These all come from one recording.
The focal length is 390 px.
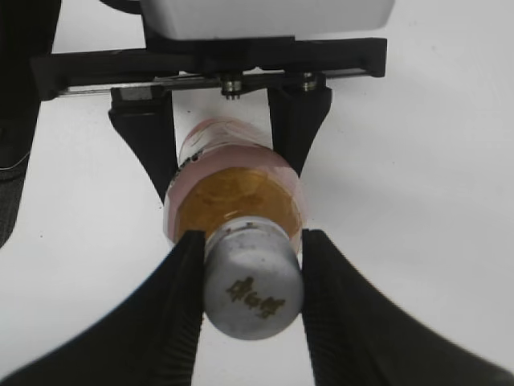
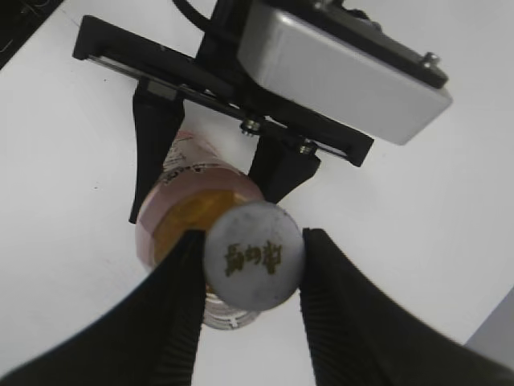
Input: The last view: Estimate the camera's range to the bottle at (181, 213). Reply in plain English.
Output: Its depth is about 0.150 m.
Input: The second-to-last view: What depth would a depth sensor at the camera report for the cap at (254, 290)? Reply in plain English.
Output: Estimated at 0.104 m.
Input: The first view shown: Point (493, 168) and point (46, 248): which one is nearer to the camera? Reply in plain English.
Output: I'd say point (46, 248).
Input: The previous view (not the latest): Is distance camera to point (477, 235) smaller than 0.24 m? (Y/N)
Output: N.
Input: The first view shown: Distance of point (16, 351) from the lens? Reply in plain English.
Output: Approximately 0.320 m.
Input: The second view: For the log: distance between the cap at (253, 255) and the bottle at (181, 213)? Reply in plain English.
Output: 0.056 m or so.
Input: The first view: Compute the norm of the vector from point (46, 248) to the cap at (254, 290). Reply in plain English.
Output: Best guess: 0.267 m.
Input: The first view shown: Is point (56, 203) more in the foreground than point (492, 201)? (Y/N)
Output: Y.
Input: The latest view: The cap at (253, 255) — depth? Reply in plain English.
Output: Looks like 0.101 m.
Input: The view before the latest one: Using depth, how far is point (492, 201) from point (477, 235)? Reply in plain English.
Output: They're about 0.035 m apart.
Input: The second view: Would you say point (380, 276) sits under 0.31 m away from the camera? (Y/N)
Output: N.
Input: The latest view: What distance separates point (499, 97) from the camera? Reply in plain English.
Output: Maybe 0.423 m.
